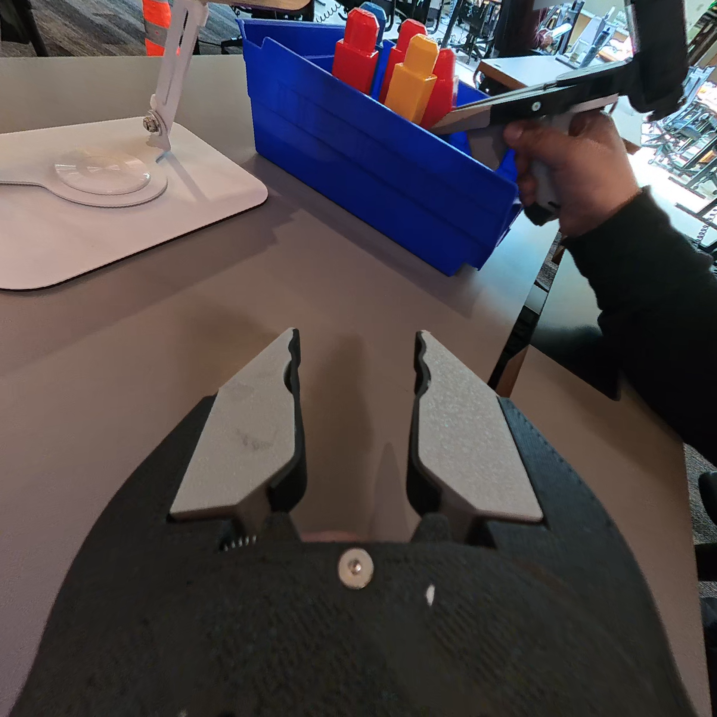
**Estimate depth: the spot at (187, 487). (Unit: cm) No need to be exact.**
7 centimeters.

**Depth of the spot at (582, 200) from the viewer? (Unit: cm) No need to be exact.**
27 centimeters.

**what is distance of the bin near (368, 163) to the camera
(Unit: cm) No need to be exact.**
28 centimeters.

